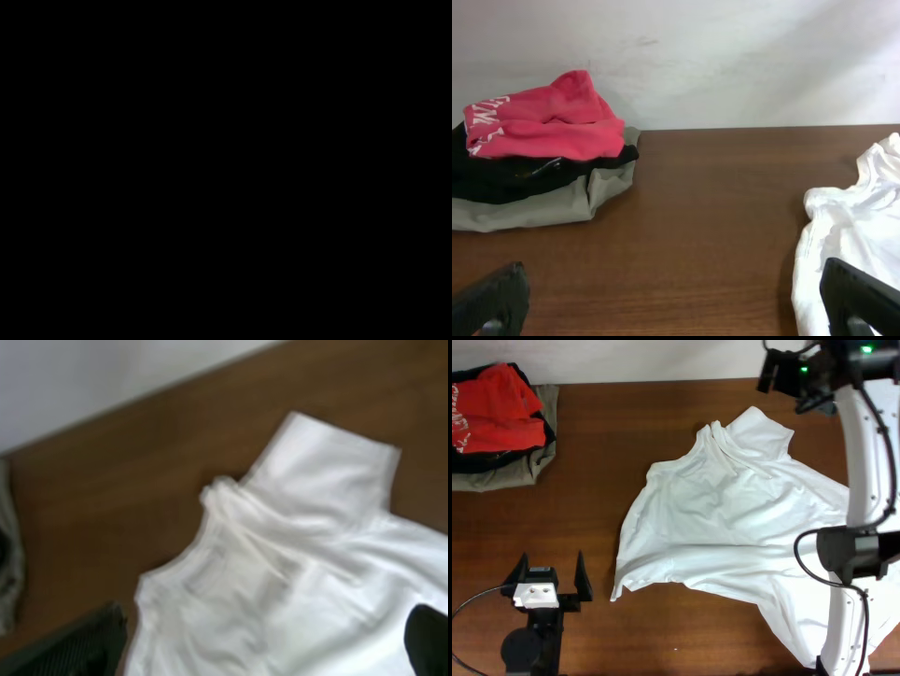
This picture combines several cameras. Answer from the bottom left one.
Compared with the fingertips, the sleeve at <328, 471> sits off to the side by 3.0 inches to the right.
